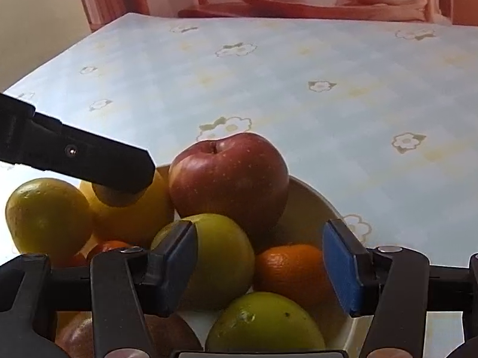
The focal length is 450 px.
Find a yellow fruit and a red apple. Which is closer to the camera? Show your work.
Yellow fruit: at (48, 217), depth ≈ 19.7 cm
Red apple: at (238, 177), depth ≈ 21.8 cm
Comparison: 19.7 < 21.8
Closer: yellow fruit
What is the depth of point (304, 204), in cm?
24.2
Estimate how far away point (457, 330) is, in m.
0.17
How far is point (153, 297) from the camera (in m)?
0.09
